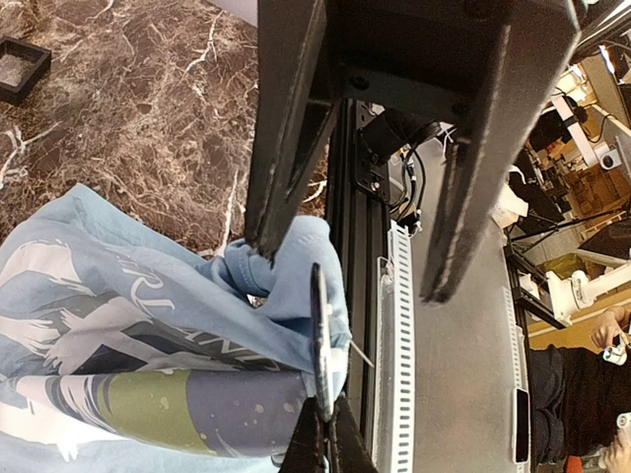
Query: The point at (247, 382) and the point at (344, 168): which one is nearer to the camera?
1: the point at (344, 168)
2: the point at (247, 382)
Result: 2: the point at (247, 382)
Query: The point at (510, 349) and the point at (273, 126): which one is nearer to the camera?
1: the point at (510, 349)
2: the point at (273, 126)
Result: 2: the point at (273, 126)
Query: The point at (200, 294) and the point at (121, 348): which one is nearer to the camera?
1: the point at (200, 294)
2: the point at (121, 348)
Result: 1: the point at (200, 294)
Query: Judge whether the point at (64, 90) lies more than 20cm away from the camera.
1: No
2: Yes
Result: 2: Yes
